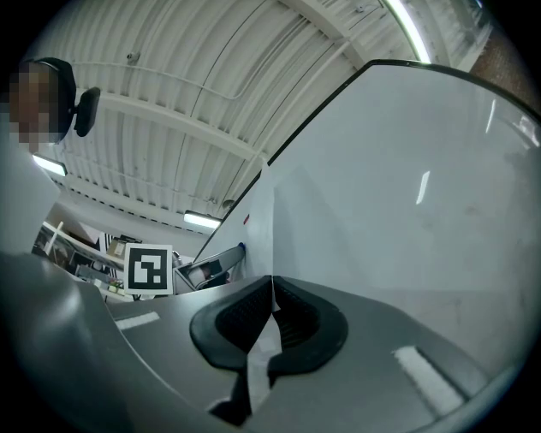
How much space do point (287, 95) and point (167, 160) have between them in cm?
159.4

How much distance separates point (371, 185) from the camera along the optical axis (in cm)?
10.6

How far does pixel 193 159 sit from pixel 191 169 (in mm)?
162

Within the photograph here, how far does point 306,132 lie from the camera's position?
0.216 metres

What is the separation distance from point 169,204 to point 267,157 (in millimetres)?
1773

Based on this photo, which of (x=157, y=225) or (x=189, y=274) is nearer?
(x=189, y=274)

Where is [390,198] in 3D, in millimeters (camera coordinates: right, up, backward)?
(106, 15, -89)

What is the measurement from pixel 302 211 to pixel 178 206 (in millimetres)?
2360

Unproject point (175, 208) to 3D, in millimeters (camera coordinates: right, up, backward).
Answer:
(-1615, 133, -1917)

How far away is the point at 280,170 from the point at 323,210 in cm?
13.6

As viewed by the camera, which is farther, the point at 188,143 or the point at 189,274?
the point at 188,143

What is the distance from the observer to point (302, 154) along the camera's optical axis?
0.673 feet

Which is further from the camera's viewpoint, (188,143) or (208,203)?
(208,203)

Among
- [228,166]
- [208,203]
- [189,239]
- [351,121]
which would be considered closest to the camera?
[351,121]

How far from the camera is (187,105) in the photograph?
0.921 metres

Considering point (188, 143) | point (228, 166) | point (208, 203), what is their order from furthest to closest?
point (208, 203)
point (228, 166)
point (188, 143)

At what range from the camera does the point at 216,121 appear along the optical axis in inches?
43.42

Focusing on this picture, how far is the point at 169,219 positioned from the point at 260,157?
2067 millimetres

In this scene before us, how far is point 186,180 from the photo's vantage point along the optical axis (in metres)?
1.575

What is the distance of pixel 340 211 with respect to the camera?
0.126 meters

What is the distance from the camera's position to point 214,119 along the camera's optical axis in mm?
1088

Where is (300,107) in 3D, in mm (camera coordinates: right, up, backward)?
(324, 1158, -1104)

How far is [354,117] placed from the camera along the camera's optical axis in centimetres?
13.8
